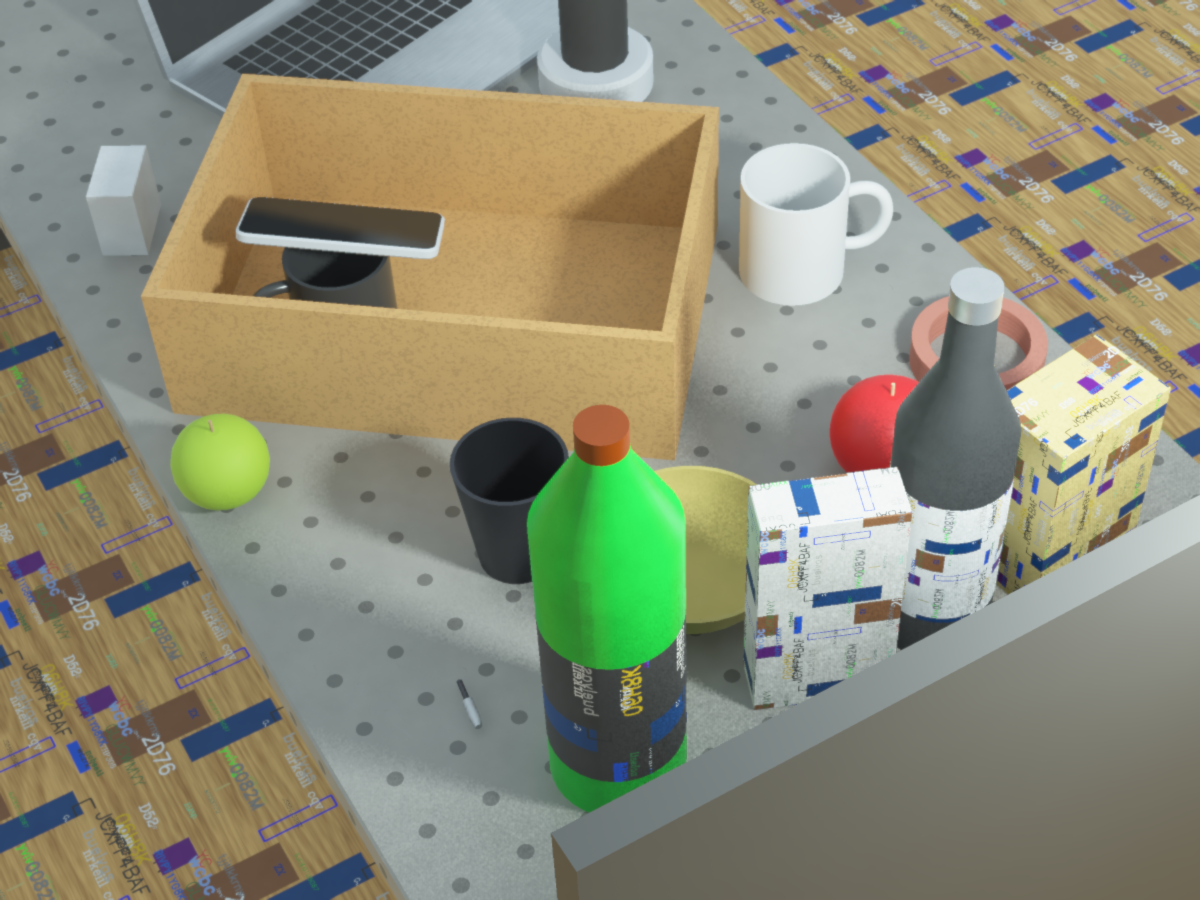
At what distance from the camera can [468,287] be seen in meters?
1.595

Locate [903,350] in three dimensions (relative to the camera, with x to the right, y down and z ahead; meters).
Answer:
(0.231, -0.076, 1.534)

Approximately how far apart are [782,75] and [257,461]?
1605mm

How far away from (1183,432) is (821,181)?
954 millimetres

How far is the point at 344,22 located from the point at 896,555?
2.827 ft

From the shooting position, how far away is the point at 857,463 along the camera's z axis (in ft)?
4.596

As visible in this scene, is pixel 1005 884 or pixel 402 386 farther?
pixel 402 386

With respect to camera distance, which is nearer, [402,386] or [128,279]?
[402,386]

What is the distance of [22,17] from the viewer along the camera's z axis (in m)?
1.872

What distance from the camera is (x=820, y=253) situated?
153.8 centimetres

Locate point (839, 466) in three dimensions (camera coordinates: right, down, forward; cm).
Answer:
(17.3, 1.2, 145.7)

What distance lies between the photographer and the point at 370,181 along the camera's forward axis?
165.1cm

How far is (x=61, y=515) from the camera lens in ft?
7.651

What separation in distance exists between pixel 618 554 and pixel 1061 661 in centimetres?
29.1

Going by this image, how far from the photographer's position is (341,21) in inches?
71.94

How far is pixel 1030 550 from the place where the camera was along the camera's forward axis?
1.322m

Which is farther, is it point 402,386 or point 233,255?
point 233,255
